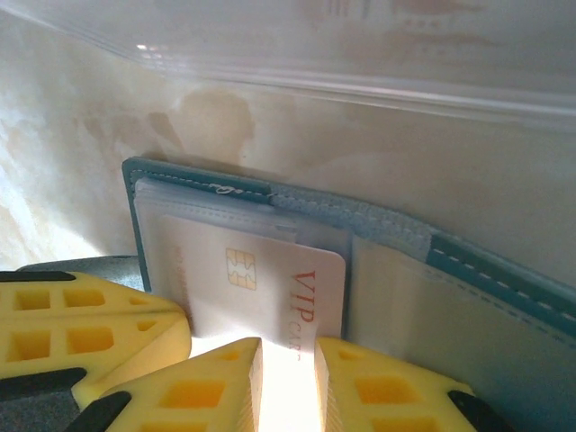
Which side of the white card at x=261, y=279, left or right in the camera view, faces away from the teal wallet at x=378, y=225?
left
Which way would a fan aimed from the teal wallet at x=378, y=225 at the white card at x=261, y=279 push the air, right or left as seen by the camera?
left
